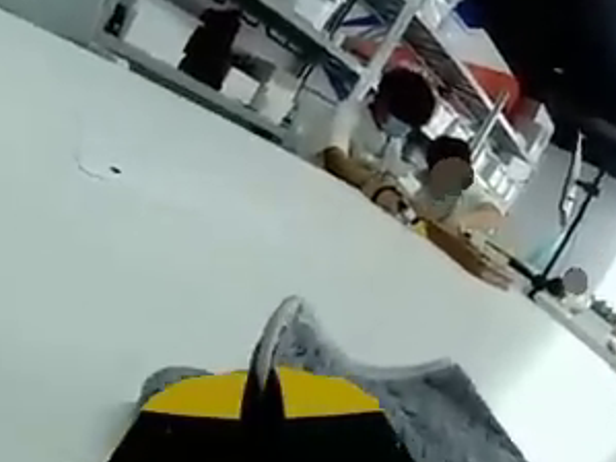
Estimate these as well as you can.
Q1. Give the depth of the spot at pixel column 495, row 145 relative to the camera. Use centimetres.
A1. 441.4 centimetres

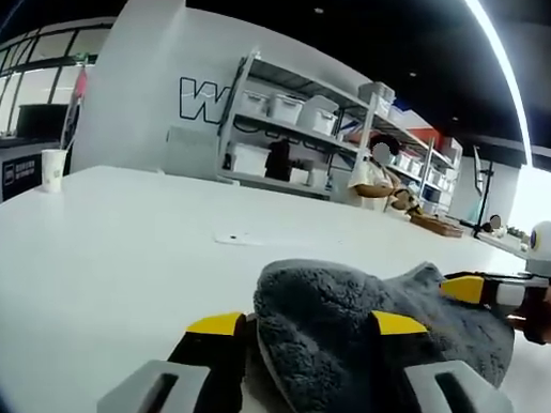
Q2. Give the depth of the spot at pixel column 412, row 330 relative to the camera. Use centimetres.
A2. 7.4 centimetres

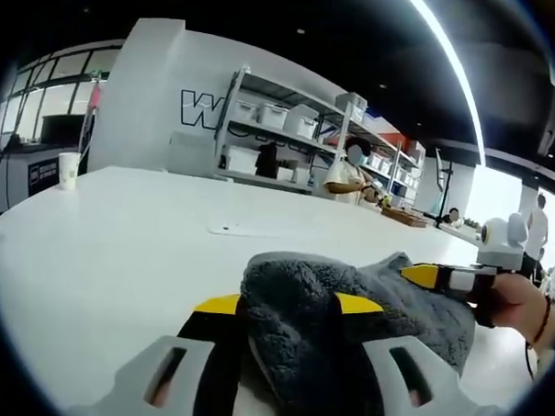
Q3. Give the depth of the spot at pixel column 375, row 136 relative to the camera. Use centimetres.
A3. 272.2 centimetres

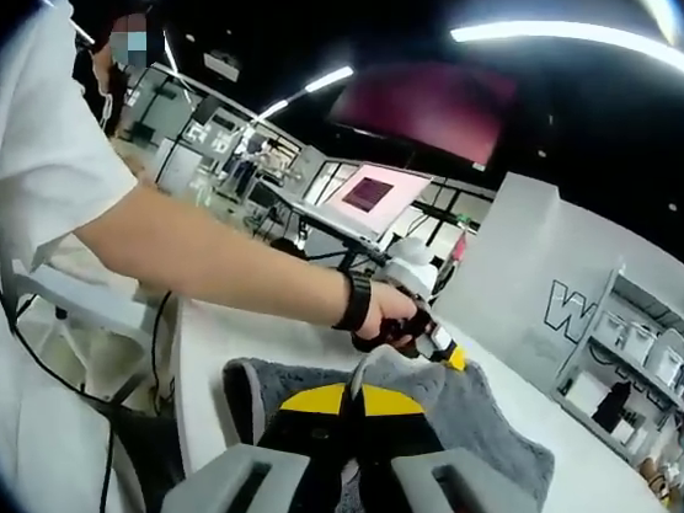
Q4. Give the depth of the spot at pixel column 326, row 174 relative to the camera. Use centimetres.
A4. 557.4 centimetres

